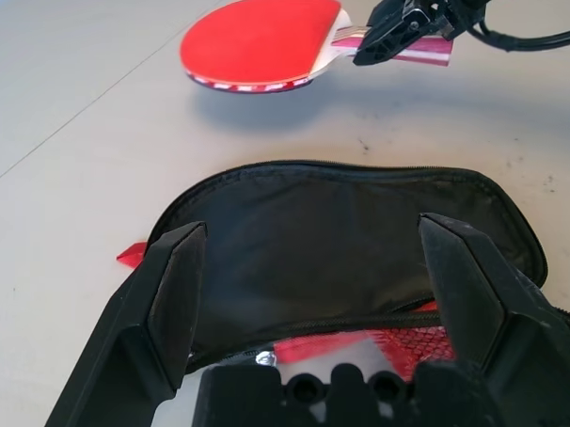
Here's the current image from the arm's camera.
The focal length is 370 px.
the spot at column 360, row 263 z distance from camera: 0.260 metres
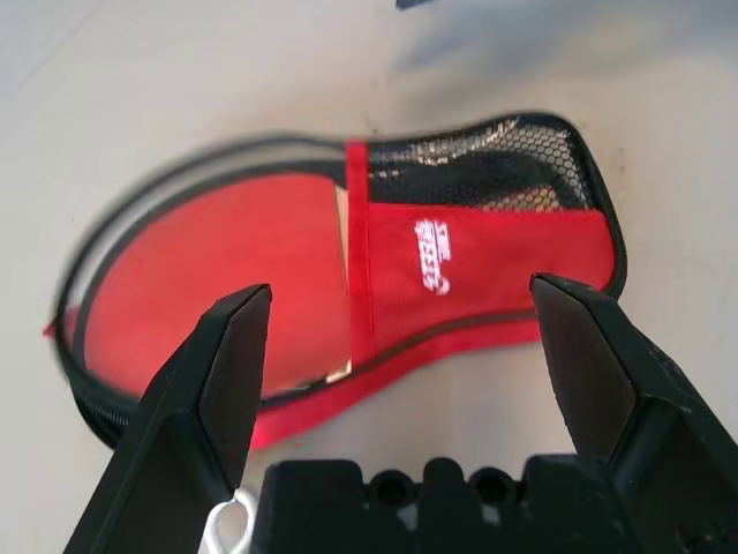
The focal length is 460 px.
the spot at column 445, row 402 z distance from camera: 0.206 metres
